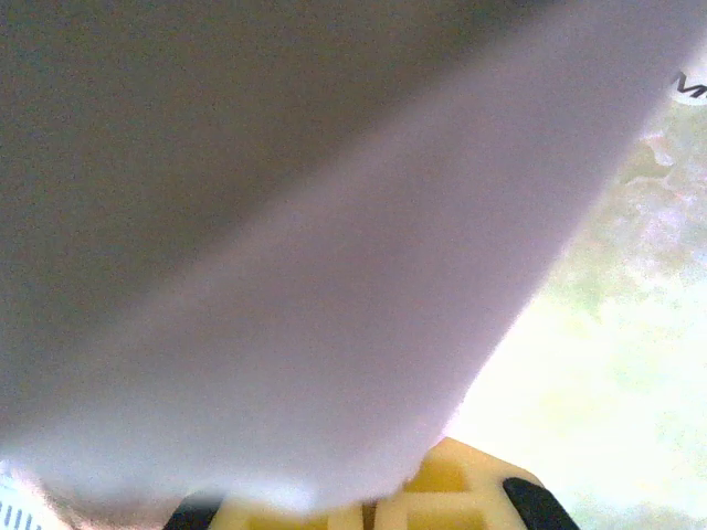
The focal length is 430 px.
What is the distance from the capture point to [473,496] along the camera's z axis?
0.197ft

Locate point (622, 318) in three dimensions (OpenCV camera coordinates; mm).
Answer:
(187, 37, 300)

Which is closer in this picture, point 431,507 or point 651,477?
point 431,507

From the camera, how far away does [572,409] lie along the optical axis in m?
0.301

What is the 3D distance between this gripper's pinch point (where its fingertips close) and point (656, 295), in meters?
0.292

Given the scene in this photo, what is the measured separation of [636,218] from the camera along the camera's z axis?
304 millimetres

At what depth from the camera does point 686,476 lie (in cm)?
28.5

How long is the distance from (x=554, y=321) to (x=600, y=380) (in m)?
0.050

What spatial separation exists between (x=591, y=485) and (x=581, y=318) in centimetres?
11.5

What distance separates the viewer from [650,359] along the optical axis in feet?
0.967

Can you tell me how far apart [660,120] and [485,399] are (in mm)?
237

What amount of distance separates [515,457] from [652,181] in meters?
0.221

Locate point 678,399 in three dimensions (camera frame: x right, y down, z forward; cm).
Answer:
(21.9, 9.1, 28.9)

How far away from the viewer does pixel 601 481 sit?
0.964 feet

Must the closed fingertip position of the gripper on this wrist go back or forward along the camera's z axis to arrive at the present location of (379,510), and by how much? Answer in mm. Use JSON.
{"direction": "back", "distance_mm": 31}

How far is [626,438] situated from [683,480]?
4.1 cm

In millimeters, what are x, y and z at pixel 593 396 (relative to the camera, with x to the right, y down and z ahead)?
(167, 92, 299)

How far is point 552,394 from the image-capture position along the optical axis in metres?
0.304

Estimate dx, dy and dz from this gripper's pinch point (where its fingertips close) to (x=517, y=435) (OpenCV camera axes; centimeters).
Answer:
(11.4, 8.5, 21.4)

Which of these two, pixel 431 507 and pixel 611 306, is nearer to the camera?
pixel 431 507

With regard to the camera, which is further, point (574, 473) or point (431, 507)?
point (574, 473)

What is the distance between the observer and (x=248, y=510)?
6.1 cm

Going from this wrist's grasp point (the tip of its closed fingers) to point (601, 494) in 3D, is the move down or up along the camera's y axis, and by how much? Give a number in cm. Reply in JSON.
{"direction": "down", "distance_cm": 12.1}

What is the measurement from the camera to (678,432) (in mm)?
288

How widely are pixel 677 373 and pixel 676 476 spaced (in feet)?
0.223
